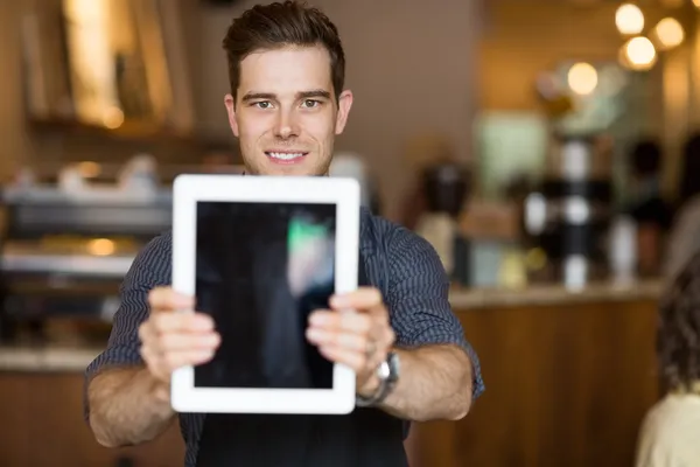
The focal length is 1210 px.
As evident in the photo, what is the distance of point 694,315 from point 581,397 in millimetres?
2005

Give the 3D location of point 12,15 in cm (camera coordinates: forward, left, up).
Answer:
(437, 122, 78)

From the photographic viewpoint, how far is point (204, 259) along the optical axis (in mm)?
1239

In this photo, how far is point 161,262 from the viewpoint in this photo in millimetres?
1599

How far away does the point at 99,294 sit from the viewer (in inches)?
132

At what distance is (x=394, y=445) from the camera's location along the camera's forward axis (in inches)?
64.5

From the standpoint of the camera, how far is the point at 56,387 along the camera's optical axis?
128 inches

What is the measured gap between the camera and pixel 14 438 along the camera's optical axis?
10.7ft

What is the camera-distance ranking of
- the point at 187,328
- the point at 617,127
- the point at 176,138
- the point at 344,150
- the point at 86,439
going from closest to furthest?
the point at 187,328 < the point at 86,439 < the point at 176,138 < the point at 344,150 < the point at 617,127

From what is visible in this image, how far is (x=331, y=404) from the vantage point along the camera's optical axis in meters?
1.23

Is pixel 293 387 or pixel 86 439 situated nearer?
pixel 293 387

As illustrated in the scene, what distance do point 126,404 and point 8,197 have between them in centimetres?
219

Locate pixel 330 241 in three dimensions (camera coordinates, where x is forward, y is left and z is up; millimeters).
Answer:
(1244, 20, -8)

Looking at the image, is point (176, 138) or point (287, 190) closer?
point (287, 190)

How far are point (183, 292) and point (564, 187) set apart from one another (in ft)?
12.8

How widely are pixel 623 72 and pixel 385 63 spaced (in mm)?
3185

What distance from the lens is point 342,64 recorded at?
159 cm

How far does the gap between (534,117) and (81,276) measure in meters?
7.26

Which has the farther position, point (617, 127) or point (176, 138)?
point (617, 127)

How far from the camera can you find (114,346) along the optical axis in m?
1.51

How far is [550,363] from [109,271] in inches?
67.4

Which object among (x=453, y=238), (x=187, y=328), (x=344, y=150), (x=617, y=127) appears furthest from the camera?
(x=617, y=127)

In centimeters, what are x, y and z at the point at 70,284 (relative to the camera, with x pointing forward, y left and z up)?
(335, 77, -14)
